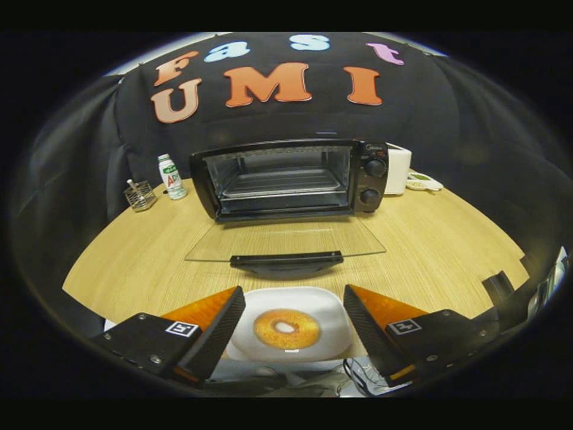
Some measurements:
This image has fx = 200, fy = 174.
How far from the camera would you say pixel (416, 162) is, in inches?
34.2 in

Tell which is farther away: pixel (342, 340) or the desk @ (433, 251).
The desk @ (433, 251)

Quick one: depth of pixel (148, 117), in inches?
30.4 in

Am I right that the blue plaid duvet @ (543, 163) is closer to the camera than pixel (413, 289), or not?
I can't find the blue plaid duvet in this picture.

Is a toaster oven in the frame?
Yes

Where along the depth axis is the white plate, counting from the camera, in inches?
8.4 in

